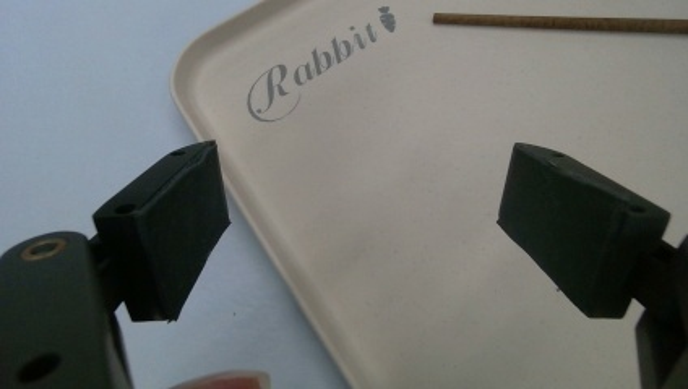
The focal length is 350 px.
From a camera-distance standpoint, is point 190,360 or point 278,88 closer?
point 190,360

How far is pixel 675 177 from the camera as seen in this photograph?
0.521ft

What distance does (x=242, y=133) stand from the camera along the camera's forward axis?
0.596ft

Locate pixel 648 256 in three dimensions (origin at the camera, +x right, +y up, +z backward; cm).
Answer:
(5.8, -1.2, -6.6)

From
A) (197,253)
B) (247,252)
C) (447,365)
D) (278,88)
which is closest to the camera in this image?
(197,253)

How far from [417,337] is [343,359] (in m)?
0.03

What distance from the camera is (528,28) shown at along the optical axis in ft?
0.63

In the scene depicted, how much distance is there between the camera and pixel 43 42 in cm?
21.6

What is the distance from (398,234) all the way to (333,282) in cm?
3.6

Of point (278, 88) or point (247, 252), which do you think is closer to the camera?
point (247, 252)

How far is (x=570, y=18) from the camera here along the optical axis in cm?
19.0

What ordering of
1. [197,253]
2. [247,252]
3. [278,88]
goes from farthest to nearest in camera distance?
[278,88] > [247,252] > [197,253]

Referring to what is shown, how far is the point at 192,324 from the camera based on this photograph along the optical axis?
0.499ft

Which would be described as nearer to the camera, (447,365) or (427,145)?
(447,365)

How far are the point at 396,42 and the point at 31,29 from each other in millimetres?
229

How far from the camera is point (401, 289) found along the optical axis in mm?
151

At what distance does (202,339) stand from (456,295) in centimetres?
11.0

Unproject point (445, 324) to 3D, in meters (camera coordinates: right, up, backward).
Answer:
(0.043, -0.054, -0.145)

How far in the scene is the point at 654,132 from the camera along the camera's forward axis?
0.547 feet

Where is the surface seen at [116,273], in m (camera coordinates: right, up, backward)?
(-0.045, -0.016, -0.069)

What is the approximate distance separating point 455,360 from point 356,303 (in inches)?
1.78

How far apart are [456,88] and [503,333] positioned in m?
0.12

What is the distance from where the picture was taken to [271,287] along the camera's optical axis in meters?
0.16
